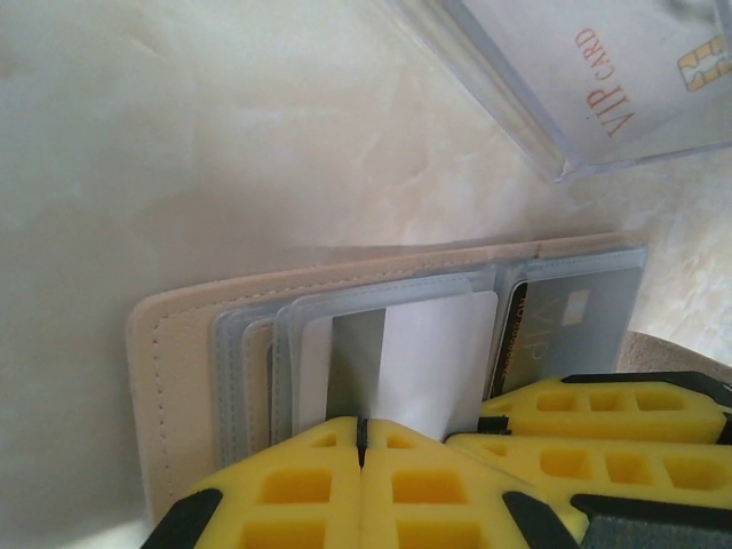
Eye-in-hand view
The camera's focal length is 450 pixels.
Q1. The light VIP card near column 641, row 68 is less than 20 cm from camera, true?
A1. yes

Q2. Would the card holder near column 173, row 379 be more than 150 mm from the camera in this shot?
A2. no

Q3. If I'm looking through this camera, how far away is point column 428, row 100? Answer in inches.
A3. 3.6 in

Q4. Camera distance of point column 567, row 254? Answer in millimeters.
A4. 132 mm

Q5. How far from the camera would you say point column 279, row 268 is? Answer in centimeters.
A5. 8.4 cm

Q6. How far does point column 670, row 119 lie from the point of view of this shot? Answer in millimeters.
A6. 100 mm

